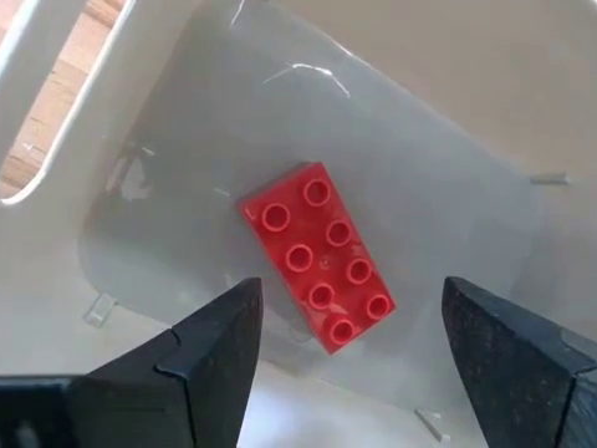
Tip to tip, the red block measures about 64 mm.
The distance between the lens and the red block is 143 mm.
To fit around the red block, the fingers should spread 31 mm.
